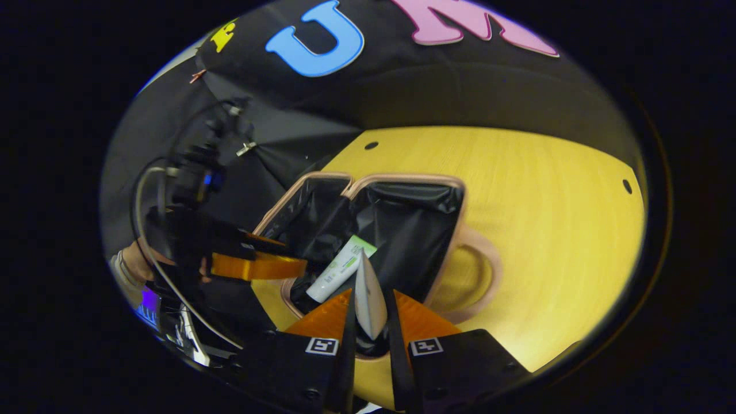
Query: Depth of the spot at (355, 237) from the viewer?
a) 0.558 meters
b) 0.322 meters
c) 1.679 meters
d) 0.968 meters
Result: b
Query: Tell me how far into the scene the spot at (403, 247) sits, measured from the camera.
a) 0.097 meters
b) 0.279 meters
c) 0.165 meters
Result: b
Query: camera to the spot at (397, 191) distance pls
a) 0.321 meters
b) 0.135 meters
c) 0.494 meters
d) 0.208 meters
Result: a
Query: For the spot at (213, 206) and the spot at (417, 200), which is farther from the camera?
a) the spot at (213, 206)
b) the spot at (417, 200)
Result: a
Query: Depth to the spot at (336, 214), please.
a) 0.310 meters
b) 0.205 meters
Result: a
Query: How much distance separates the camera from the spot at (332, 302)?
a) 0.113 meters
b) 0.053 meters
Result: a
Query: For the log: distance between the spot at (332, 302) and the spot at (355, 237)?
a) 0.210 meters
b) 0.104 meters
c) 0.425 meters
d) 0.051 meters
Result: a
